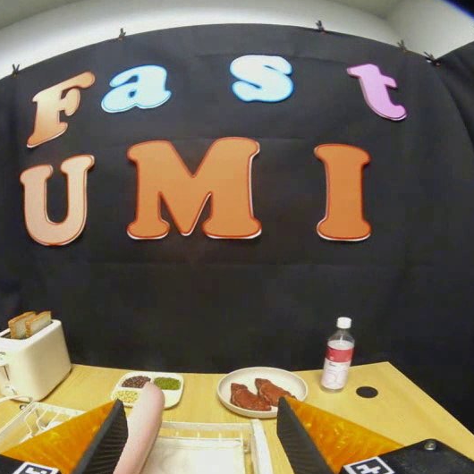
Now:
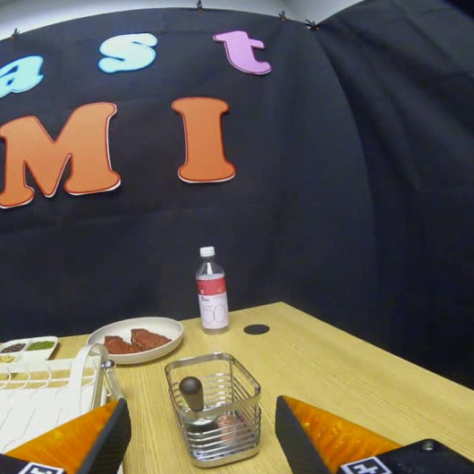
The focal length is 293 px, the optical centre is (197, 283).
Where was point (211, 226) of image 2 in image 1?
[340, 285]
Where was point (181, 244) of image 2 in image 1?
[309, 299]
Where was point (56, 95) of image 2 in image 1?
[190, 119]
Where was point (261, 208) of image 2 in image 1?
[387, 270]
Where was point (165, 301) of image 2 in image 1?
[287, 352]
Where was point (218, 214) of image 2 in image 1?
[349, 273]
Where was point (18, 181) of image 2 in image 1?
[152, 212]
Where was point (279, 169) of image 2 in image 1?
[408, 231]
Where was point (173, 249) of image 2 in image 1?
[301, 303]
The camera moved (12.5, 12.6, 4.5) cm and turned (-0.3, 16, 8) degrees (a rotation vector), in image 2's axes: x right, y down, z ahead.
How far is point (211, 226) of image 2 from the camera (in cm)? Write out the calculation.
Match in image 1: (340, 285)
Lens distortion: too large to triangulate
Estimated depth ≈ 72.5 cm
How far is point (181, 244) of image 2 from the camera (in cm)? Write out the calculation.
Match in image 1: (309, 299)
Lens distortion: too large to triangulate
Estimated depth ≈ 72.1 cm
